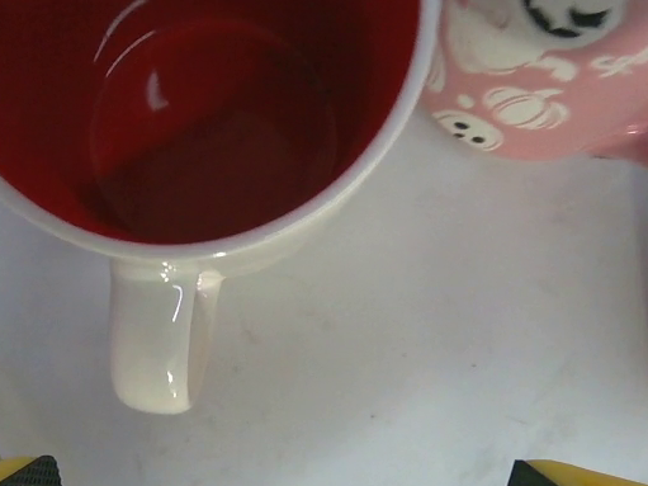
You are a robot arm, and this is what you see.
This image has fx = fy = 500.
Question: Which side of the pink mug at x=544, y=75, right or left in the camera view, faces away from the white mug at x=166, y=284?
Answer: Right.

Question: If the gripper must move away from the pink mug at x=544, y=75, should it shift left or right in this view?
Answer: Left.

